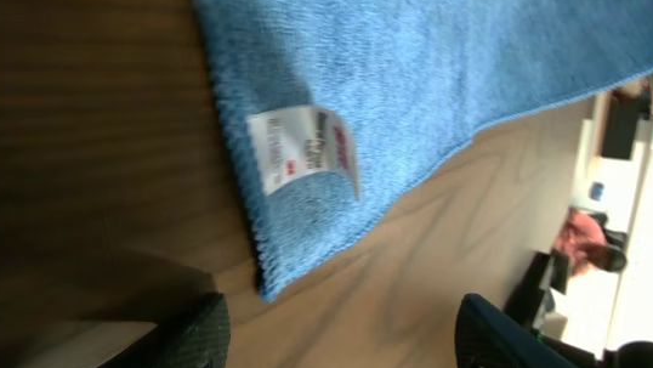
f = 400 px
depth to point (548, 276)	0.519 meters
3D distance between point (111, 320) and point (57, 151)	0.034 meters
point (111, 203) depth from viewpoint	0.073 meters
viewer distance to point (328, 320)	0.140 meters
